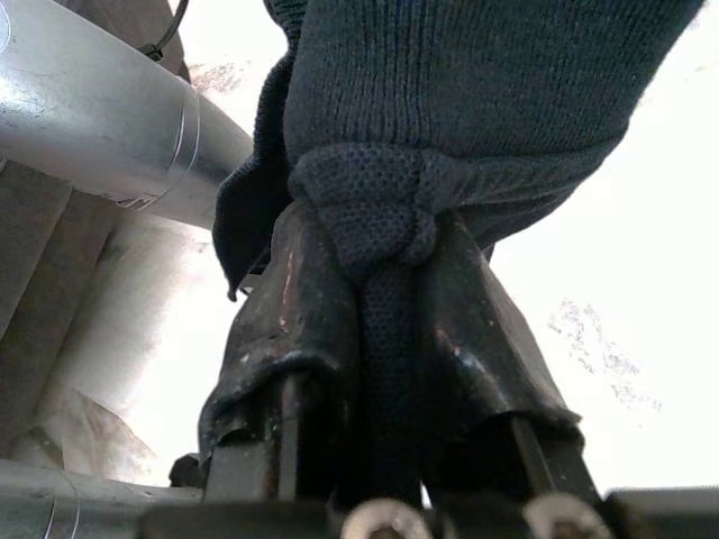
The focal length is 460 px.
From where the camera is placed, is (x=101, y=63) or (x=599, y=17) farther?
(x=101, y=63)

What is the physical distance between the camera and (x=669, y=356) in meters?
0.69

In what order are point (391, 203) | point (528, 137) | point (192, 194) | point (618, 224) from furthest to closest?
point (618, 224), point (192, 194), point (528, 137), point (391, 203)

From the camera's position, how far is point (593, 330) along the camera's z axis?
2.367 feet

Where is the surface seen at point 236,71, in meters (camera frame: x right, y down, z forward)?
(-0.265, -0.411, 0.969)

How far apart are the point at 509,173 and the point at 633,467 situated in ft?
2.40

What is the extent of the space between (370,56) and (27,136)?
0.22 m

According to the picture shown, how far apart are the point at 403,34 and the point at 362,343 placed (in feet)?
0.15

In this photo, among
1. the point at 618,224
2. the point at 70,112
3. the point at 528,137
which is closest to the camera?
the point at 528,137

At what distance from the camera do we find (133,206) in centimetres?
28.4

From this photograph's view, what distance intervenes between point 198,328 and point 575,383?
63.5 centimetres

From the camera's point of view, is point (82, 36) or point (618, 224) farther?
point (618, 224)

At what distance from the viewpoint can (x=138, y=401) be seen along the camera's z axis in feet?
2.56

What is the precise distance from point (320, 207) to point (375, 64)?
0.02 meters

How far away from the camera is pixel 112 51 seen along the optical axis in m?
0.23

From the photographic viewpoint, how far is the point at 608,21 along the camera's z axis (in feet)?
0.26

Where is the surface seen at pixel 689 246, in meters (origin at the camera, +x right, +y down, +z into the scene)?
(0.551, -0.028, 0.757)

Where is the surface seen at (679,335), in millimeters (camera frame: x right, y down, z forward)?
(497, 113, 704)

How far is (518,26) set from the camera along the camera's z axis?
0.07m

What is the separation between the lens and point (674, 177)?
80.8 cm

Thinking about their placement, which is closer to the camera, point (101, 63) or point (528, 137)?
point (528, 137)

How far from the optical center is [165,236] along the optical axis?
878mm

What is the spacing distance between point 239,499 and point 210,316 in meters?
0.80
